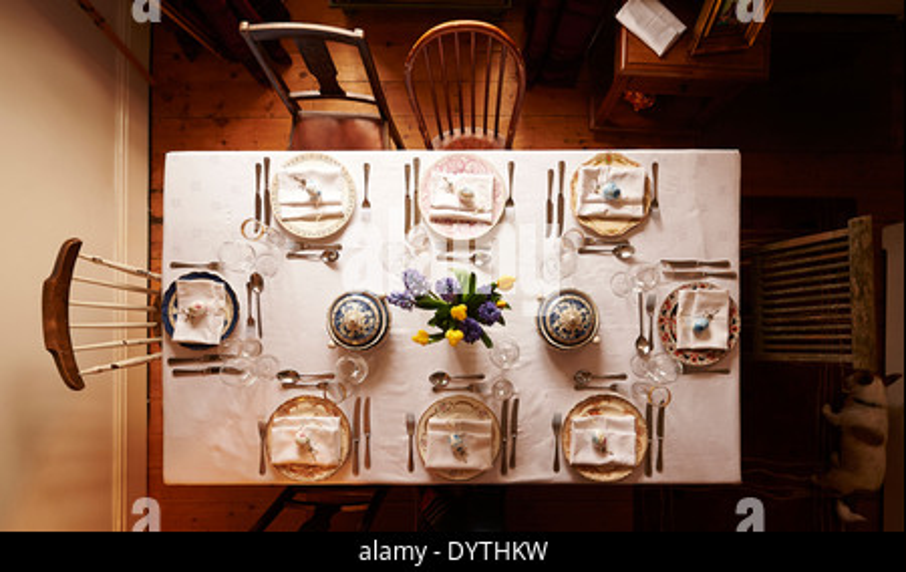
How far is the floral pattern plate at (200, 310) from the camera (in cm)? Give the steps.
Edge pixels: (199, 270), (199, 350)
True size across the view ≈ 26.4 cm
Size in the image = 350 - 270 = 80 px
Focal length ≈ 450 px
Depth = focal length * true size / size in the image = 450 * 26.4 / 80 = 148.5 cm
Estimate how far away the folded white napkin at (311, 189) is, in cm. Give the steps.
Edge pixels: (279, 193), (343, 193)
True size across the view ≈ 21.8 cm
Size in the image = 343 - 279 = 64 px
Depth = focal length * true size / size in the image = 450 * 21.8 / 64 = 153.3 cm
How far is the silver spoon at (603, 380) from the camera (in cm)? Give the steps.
Edge pixels: (572, 379), (626, 378)
True size across the view ≈ 18.1 cm
Size in the image = sqrt((626 - 572)^2 + (379 - 378)^2) = 54 px
Depth = focal length * true size / size in the image = 450 * 18.1 / 54 = 150.8 cm
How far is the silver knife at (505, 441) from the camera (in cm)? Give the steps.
Edge pixels: (504, 400), (503, 475)
True size across the view ≈ 25.2 cm
Size in the image = sqrt((504 - 503)^2 + (475 - 400)^2) = 75 px
Depth = focal length * true size / size in the image = 450 * 25.2 / 75 = 151.2 cm
